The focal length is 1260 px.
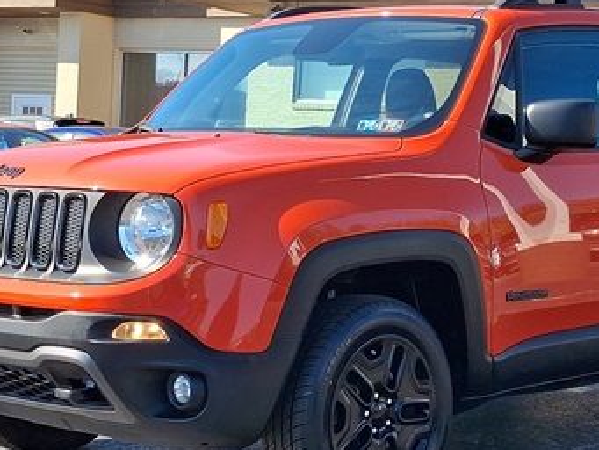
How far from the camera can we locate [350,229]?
4.40 m

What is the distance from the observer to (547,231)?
5.07m

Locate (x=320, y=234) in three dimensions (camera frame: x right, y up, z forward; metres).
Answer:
(0.07, -0.03, 4.31)

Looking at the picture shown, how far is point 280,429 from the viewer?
4.34 m

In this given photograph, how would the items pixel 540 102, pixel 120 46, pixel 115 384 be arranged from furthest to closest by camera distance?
1. pixel 120 46
2. pixel 540 102
3. pixel 115 384

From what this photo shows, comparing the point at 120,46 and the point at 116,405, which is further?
the point at 120,46

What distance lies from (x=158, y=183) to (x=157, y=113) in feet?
5.62

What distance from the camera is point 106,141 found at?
4967 mm

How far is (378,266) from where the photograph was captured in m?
4.68

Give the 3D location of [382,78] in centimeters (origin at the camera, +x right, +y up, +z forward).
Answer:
(34, 61, 526)

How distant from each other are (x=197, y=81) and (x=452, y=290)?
1725 mm

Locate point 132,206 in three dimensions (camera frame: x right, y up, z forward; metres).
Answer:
(-0.55, 0.06, 4.17)

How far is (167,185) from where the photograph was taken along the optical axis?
13.5ft

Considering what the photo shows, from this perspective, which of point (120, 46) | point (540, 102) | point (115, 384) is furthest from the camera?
point (120, 46)

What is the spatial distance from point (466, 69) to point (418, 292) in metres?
0.92

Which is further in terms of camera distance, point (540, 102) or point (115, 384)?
point (540, 102)

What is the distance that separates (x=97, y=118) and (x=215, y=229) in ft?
77.5

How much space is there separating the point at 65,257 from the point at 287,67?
1.80 metres

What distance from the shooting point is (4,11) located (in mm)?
27666

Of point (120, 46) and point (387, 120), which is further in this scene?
point (120, 46)

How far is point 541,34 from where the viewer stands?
5.39 metres

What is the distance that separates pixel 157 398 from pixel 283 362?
1.42ft

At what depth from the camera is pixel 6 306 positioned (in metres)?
4.32
